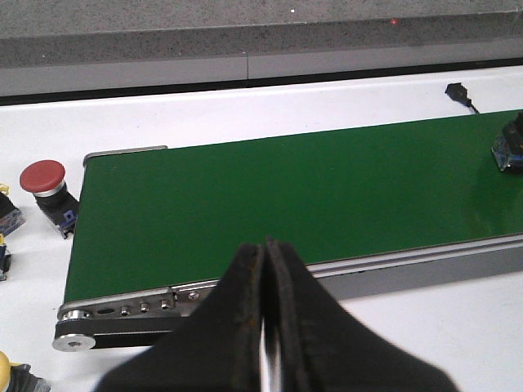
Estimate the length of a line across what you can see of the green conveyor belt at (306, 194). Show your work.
Physical size ≈ 38.1 cm
Edge pixels: (76, 230), (496, 166)
Size in the image = √((496 - 76)² + (230 - 166)²) = 425 px
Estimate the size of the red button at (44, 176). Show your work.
Physical size ≈ 3.8 cm
Edge pixels: (20, 176), (64, 176)
Size in the image = 64 - 20 = 44 px
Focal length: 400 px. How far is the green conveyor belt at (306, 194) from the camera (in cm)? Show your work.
Depth = focal length × physical size / size in the image = 400 × 38.1 / 425 = 35.9 cm
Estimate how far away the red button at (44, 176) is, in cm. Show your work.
Depth = focal length × physical size / size in the image = 400 × 3.8 / 44 = 34.5 cm
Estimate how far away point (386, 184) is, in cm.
36.8
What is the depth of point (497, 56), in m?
0.612
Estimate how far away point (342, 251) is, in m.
0.321
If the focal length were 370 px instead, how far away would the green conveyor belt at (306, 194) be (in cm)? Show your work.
Depth = focal length × physical size / size in the image = 370 × 38.1 / 425 = 33.2 cm
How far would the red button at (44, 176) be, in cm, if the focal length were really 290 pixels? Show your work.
Depth = focal length × physical size / size in the image = 290 × 3.8 / 44 = 25.0 cm
